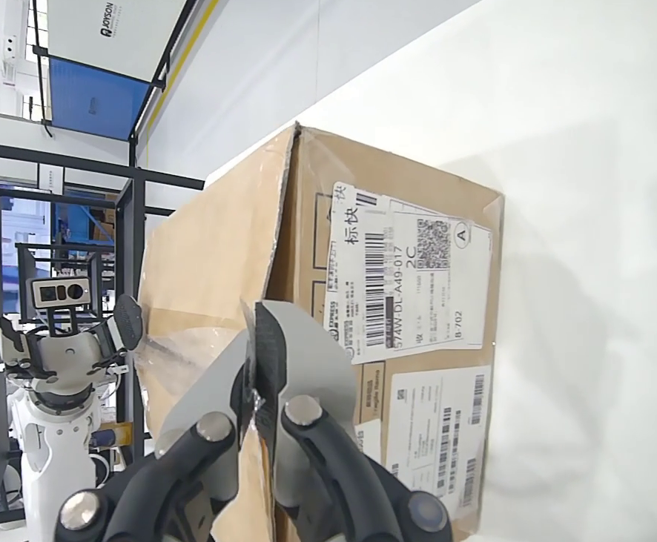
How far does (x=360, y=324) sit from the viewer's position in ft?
0.606

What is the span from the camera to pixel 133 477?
0.065 metres

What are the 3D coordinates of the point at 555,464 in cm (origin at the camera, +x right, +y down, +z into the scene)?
(13.6, 11.7, 22.1)

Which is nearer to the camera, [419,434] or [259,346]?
[259,346]

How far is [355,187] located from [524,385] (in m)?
0.170

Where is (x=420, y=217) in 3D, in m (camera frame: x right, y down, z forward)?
(0.049, -0.027, 0.208)

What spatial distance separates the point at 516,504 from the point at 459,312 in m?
0.132

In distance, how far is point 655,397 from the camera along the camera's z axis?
0.617ft

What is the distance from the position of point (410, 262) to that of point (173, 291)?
18.9 cm

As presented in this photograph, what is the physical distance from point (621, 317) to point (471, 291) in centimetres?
7.4

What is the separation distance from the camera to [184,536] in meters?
0.065

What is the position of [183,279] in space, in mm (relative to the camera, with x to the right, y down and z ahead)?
(-111, 9, 262)

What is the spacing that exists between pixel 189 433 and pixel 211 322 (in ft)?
0.456

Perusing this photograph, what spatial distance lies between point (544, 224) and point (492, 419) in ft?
0.434

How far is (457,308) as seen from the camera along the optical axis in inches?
9.14

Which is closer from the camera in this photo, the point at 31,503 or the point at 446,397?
the point at 446,397

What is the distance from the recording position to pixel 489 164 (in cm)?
26.7

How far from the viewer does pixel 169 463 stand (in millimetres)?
67

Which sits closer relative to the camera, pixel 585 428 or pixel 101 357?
pixel 585 428

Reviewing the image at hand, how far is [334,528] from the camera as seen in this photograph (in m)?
0.069

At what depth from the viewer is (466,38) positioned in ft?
0.939

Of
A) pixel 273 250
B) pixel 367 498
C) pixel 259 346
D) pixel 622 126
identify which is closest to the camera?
pixel 367 498

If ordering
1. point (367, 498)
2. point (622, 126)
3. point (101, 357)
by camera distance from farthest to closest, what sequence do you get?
point (101, 357) > point (622, 126) > point (367, 498)
